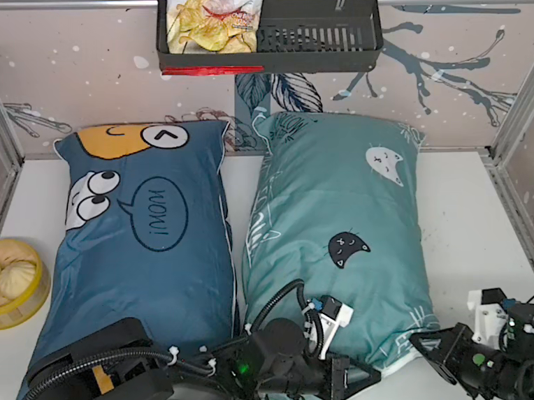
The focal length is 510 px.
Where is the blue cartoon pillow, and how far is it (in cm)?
(142, 235), 90.1 cm
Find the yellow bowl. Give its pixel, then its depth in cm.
(2, 283), 94.5 cm
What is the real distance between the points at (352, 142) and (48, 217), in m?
0.677
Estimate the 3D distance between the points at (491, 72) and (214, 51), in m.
0.631
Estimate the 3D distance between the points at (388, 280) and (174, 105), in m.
0.626
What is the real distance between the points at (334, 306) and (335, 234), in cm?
15.8
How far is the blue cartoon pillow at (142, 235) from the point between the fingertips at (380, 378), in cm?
45.5
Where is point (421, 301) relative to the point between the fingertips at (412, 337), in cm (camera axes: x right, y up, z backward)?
4.1, 4.0, -7.0
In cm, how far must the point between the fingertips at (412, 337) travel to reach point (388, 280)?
10.1
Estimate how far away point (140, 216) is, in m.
0.926
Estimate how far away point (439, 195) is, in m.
1.195
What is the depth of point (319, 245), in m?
0.877
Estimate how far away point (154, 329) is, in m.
0.808
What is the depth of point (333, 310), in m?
0.762
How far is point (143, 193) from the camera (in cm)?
96.2
